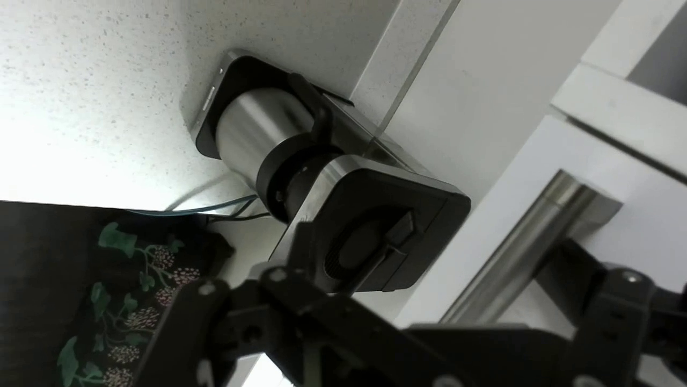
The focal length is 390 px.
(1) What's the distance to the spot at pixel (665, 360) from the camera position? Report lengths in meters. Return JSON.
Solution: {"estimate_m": 0.115}
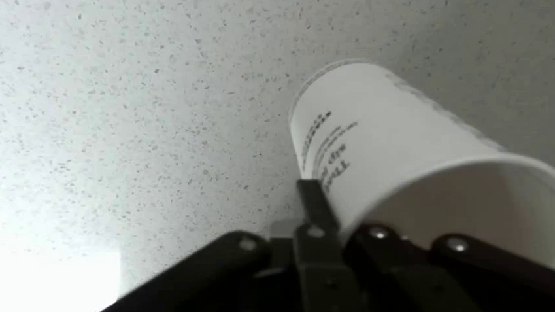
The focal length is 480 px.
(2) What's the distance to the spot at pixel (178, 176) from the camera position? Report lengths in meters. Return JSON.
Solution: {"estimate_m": 0.429}
